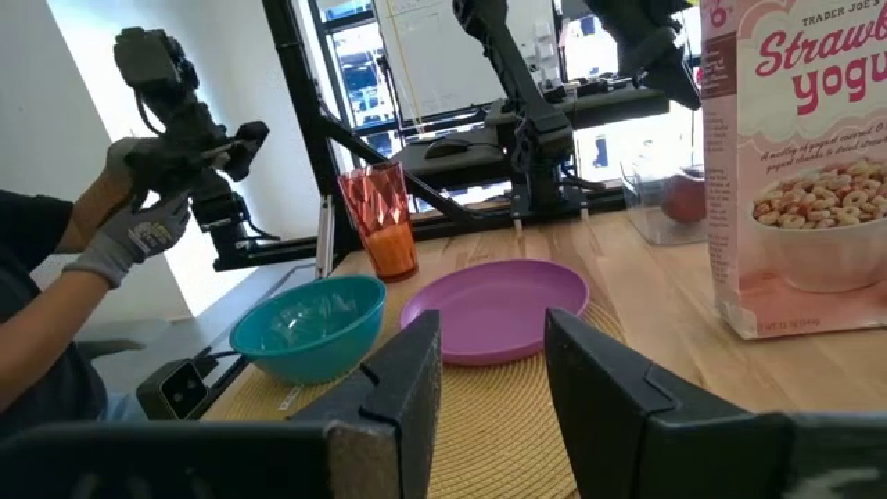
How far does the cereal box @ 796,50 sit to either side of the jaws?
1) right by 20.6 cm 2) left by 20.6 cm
1) right by 20.6 cm
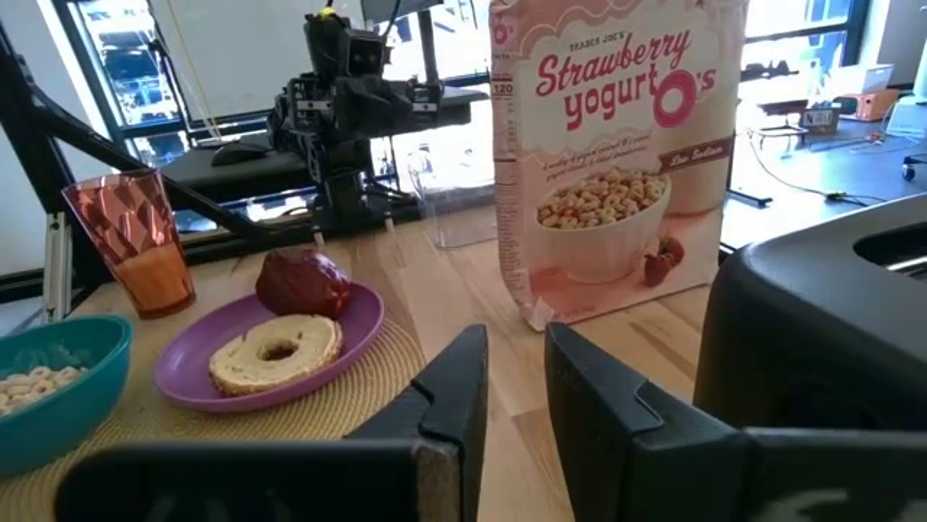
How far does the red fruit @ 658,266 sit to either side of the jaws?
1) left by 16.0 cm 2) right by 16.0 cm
2) right by 16.0 cm
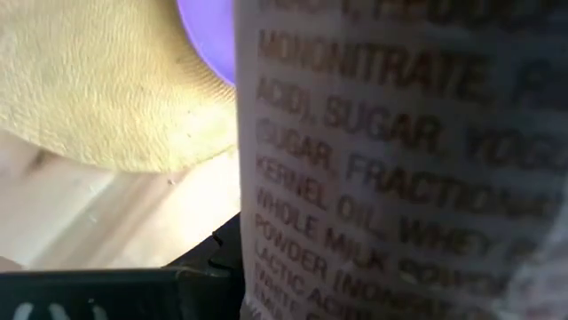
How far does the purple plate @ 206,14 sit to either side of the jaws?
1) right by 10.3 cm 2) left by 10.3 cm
2) left by 10.3 cm
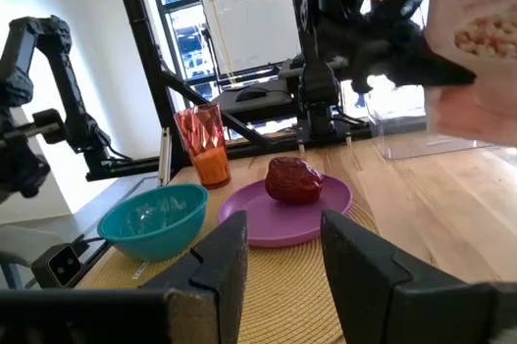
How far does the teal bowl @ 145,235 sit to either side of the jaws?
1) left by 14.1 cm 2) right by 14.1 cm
1) left by 14.1 cm
